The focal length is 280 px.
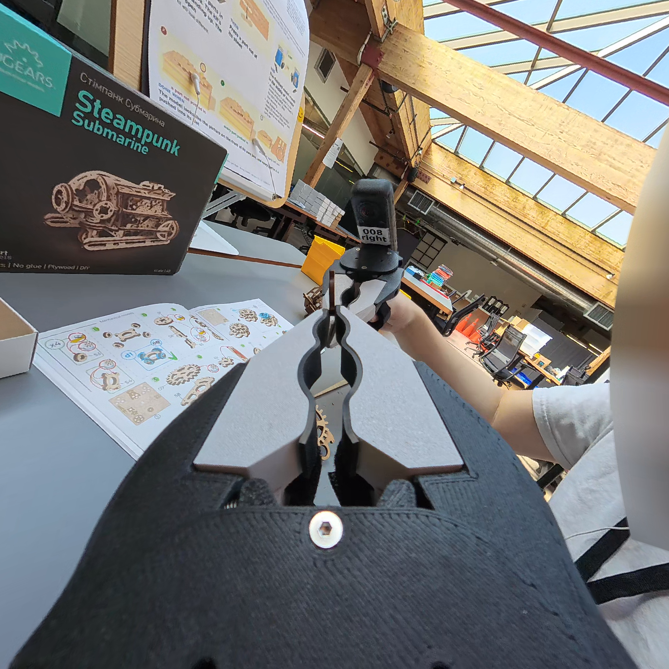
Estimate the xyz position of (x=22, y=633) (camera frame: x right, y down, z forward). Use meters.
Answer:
(-0.117, 0.112, 0.105)

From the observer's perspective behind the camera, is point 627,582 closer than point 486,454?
No

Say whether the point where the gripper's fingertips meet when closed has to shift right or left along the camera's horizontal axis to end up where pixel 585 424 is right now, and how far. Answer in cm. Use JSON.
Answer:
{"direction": "right", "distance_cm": 33.3}

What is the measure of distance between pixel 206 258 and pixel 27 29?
0.333 m

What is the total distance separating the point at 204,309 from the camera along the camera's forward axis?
1.145ft

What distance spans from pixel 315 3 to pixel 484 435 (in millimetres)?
6553

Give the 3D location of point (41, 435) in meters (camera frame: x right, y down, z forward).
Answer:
(-0.164, 0.057, 0.157)

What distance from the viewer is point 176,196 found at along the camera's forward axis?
303 mm

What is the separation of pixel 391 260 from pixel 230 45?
14.77 inches

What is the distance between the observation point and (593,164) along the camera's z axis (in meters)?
3.466

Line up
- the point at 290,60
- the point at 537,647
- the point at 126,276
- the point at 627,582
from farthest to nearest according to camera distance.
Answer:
the point at 290,60, the point at 126,276, the point at 627,582, the point at 537,647

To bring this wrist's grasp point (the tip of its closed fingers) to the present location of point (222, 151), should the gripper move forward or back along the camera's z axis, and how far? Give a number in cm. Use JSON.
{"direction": "forward", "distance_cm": 15.8}

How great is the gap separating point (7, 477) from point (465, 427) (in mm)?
207

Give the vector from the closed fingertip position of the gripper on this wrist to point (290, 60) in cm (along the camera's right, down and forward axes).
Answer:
(-7.5, -45.7, 33.0)

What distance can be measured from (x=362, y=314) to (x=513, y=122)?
194.06 inches

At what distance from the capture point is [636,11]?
3.691 meters

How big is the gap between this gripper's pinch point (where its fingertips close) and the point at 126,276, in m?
0.292

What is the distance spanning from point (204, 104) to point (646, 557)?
2.248 feet

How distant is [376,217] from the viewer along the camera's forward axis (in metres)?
0.315

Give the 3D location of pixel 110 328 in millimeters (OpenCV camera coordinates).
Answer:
(-186, -5, 233)

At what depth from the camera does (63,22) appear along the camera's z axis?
261.1 cm

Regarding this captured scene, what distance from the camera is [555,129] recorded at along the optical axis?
3.539 m

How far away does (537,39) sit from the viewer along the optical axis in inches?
132.78

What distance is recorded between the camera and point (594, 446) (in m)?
0.353

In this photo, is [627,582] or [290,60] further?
[290,60]

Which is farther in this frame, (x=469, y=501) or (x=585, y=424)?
(x=585, y=424)

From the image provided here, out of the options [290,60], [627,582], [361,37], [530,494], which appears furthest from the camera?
[361,37]
